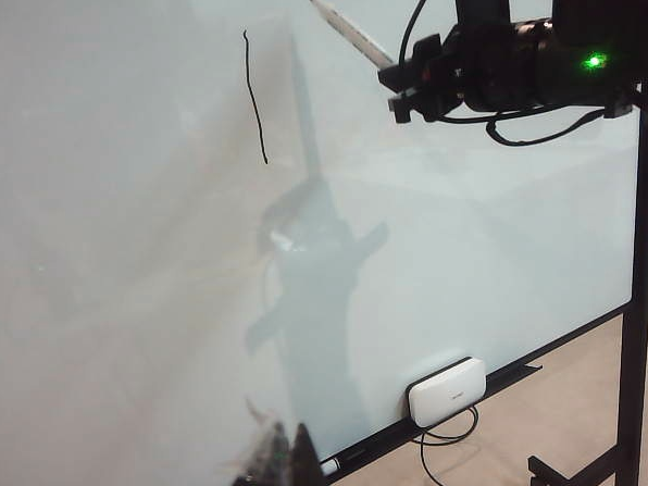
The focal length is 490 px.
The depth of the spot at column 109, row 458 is 51.5 centimetres.
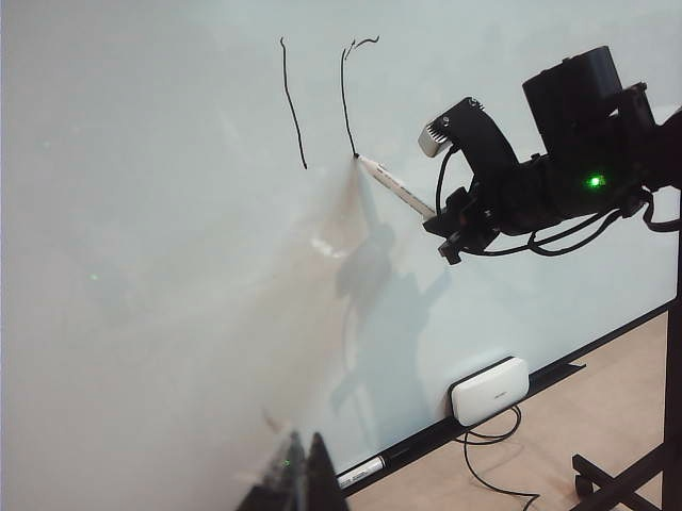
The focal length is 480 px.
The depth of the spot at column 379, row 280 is 59.5 centimetres.
